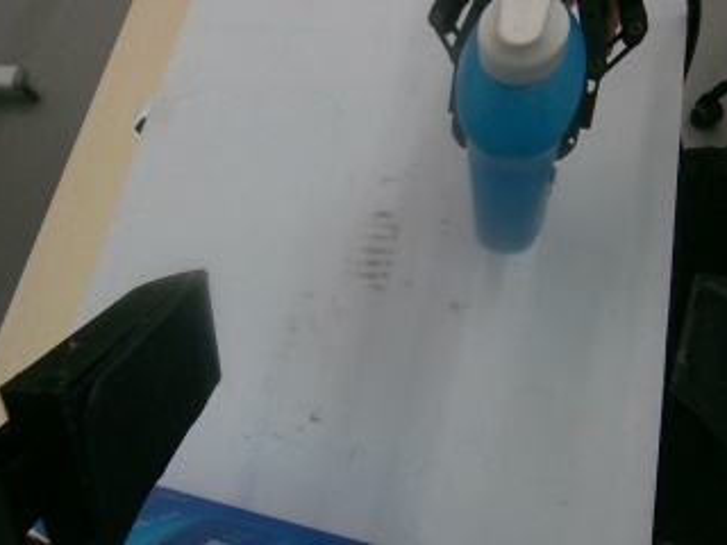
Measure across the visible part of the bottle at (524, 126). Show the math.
True span ≈ 4.4 cm
Edge pixels: (462, 126), (569, 126)
Span in the image = 569 - 462 = 107 px
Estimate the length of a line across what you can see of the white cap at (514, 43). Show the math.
True span ≈ 3.2 cm
Edge pixels: (478, 43), (566, 43)
Span in the image = 566 - 478 = 88 px
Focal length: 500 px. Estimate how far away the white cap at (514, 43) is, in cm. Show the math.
Distance from the camera = focal length × true span / span in the image = 500 × 3.2 / 88 = 18.2 cm
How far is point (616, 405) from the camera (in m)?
0.368
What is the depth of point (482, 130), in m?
0.206
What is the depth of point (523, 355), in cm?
38.7
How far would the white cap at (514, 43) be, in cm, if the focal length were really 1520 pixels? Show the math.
Distance from the camera = focal length × true span / span in the image = 1520 × 3.2 / 88 = 55.3 cm
